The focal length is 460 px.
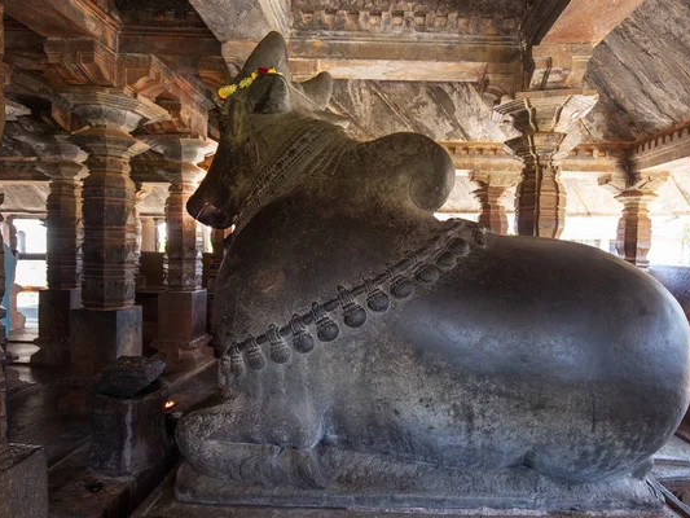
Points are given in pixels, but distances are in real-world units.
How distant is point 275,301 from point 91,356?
3670 millimetres

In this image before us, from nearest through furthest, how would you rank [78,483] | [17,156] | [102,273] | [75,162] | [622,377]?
[622,377]
[78,483]
[102,273]
[75,162]
[17,156]

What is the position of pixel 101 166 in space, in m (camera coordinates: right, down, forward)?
(-2.29, -0.87, 4.37)

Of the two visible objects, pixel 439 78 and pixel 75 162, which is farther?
pixel 75 162

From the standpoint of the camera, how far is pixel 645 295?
1437mm

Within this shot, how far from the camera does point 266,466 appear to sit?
157cm

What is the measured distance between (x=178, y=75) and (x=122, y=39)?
2.60 ft

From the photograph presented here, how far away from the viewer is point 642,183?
301 inches

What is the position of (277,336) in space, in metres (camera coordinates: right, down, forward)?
(-0.22, 0.25, 1.49)

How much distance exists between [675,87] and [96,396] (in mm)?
7071

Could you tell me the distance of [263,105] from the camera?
1852mm

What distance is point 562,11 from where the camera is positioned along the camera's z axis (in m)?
3.57

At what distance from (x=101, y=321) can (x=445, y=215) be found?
1107 centimetres

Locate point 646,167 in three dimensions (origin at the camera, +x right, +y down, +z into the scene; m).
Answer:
(4.91, -1.48, 7.26)

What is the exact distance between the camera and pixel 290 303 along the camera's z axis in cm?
150

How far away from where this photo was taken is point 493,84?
4.62m

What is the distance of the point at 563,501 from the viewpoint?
1.51 m

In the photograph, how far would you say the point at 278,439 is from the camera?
1551mm

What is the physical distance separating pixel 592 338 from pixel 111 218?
4.32m

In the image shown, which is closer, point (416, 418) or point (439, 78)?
point (416, 418)

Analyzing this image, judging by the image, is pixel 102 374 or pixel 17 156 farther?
pixel 17 156

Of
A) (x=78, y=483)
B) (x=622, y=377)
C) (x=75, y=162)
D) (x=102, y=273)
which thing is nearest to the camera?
(x=622, y=377)

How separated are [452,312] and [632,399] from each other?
60cm
